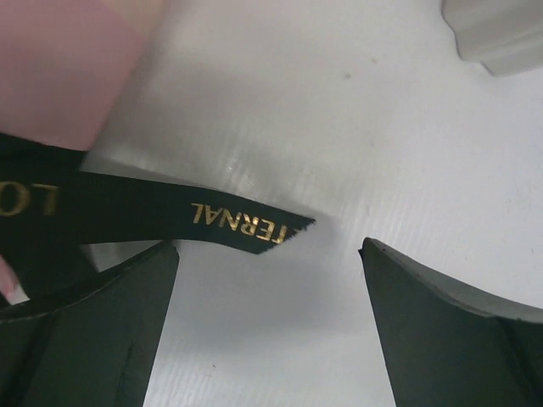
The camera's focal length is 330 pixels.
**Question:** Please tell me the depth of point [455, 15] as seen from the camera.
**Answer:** roughly 16.3 centimeters

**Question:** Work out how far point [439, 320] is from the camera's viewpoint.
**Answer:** roughly 8.2 centimeters

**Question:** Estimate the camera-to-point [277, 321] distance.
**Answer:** roughly 17.2 centimeters

